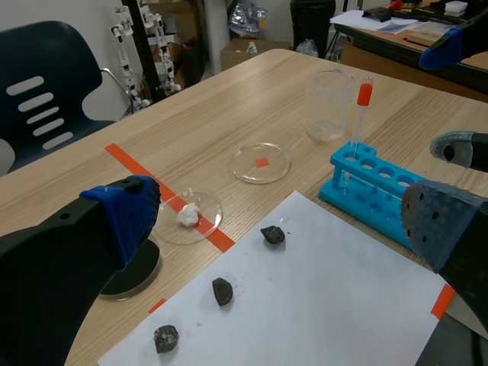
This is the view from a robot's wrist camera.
the dark grey rough mineral @ (166, 337) width across (centimeters): 2.2
distance between the paper @ (351, 18) and the dark grey rough mineral @ (166, 337) (centimeters): 101.8
